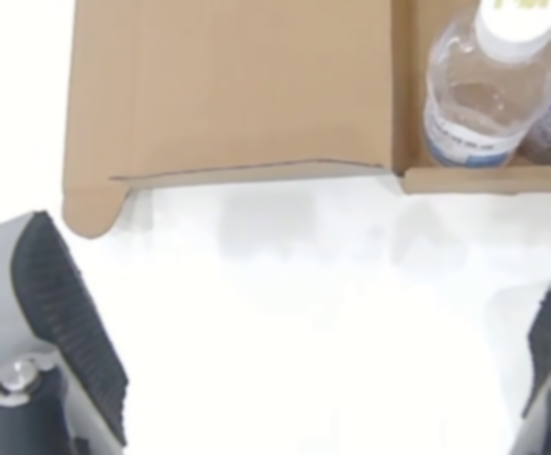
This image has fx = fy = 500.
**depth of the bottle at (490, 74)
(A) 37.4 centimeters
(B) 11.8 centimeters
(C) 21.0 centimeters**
C

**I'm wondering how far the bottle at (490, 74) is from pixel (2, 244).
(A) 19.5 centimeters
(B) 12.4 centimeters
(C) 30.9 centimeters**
A

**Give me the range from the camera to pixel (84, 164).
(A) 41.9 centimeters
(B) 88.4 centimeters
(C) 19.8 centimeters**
A

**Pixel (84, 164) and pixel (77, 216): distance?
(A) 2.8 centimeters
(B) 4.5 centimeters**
B

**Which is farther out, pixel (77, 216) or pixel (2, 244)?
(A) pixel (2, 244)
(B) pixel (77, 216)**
B

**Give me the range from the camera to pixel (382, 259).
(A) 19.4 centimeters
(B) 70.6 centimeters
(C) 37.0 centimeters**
C

